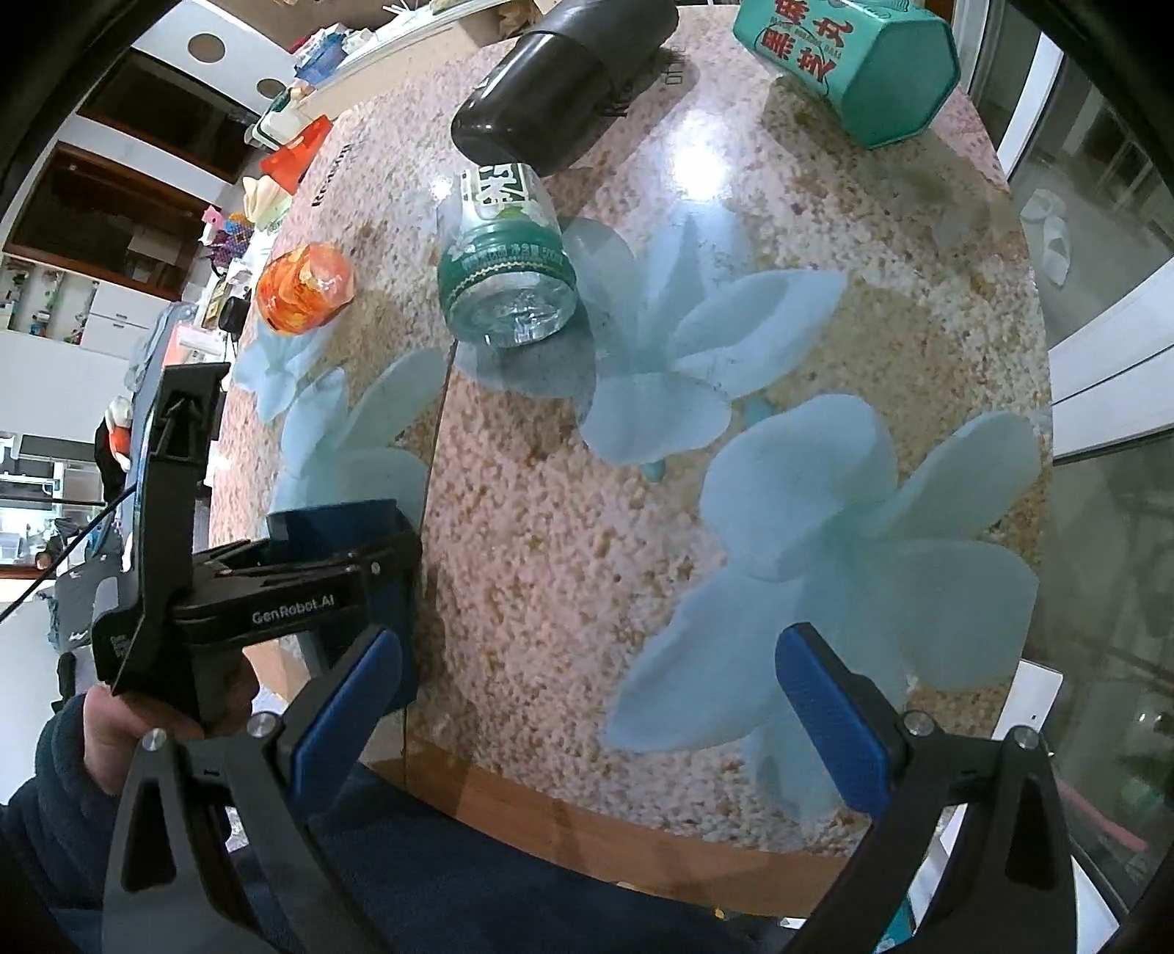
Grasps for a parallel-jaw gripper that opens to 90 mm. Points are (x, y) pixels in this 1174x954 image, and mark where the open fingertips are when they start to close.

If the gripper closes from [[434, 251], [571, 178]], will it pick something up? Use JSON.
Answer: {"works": true}

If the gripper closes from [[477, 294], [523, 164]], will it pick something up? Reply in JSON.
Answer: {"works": false, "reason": "finger_hits_object"}

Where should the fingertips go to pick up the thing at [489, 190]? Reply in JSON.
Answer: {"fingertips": [[434, 291], [591, 211]]}

